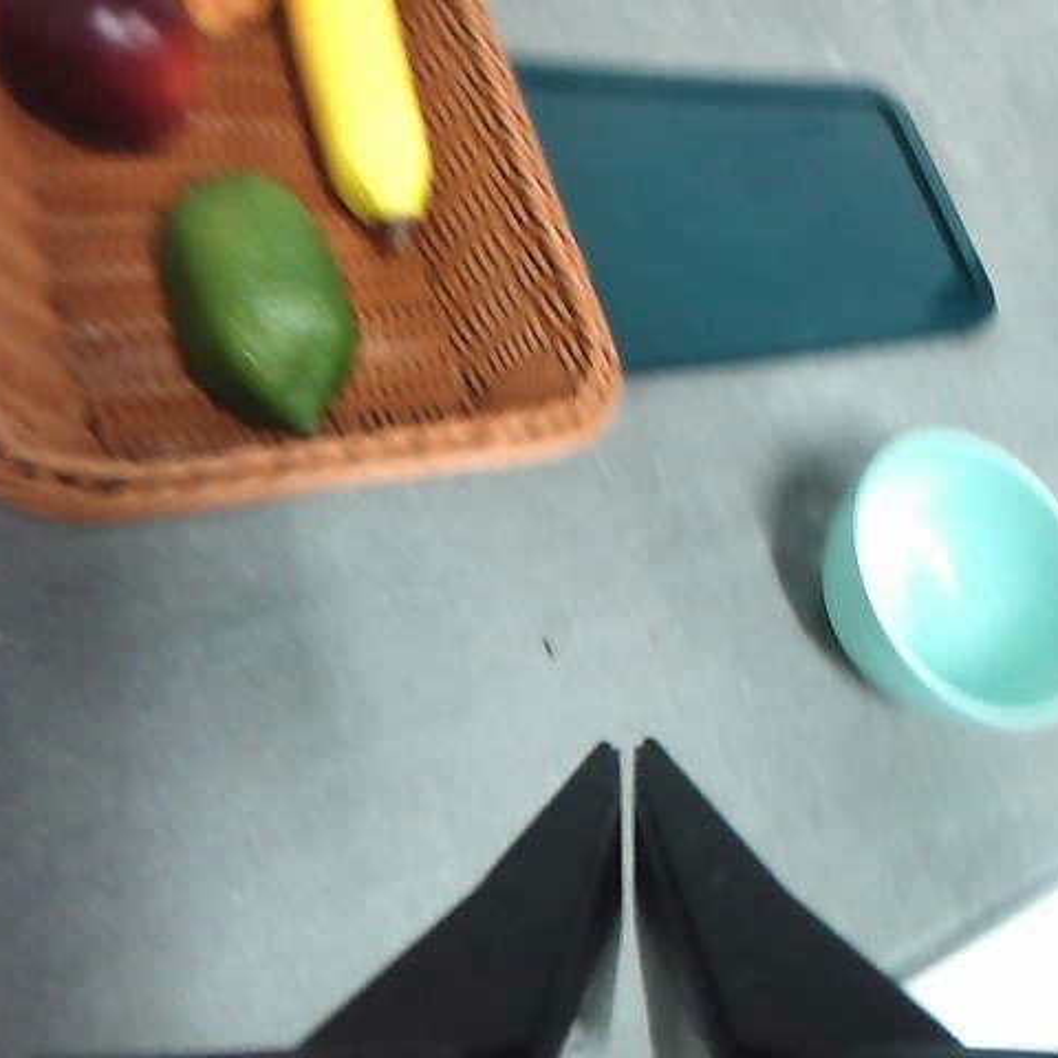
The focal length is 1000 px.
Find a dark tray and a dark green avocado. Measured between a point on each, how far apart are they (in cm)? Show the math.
Dark tray: at (746, 210), depth ≈ 49.8 cm
Dark green avocado: at (256, 303), depth ≈ 30.1 cm
Difference across the image ≈ 19.2 cm
Depth difference = 49.8 - 30.1 = 19.7 cm
Distance = √(difference across the image² + depth difference²) = √(19.2² + 19.7²) = 27.5 cm
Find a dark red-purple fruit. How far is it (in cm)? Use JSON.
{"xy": [95, 56], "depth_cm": 31.3}
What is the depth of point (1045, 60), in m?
0.68
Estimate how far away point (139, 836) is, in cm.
29.1
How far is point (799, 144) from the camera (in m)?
0.54
